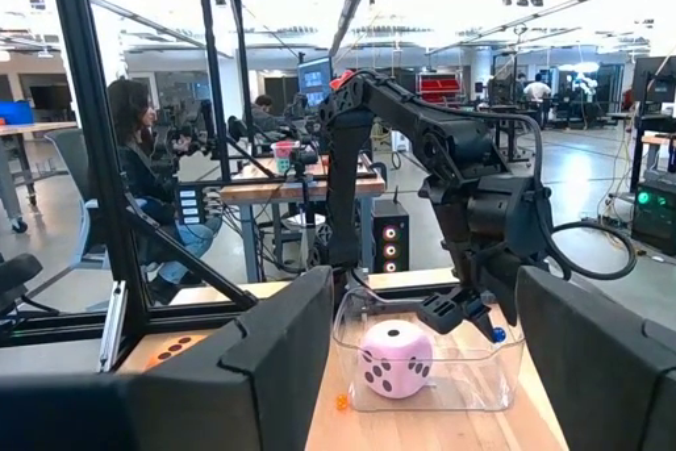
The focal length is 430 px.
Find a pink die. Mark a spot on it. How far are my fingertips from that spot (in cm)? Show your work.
Where the fingertips would meet: pixel (432, 284), depth: about 10.9 cm
Pink die: pixel (396, 350), depth: about 56.9 cm
Forward = object depth - fingertip depth = 56.9 - 10.9 = 46.0 cm
Right of the fingertips: about -0.3 cm
Down from the fingertips: about 16.6 cm
Distance = sqrt(forward^2 + right^2 + down^2) = sqrt(46.0^2 + (-0.3)^2 + 16.6^2) = 48.9 cm
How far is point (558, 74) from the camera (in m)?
5.786
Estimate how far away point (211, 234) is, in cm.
223.6
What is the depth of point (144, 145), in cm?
203.3
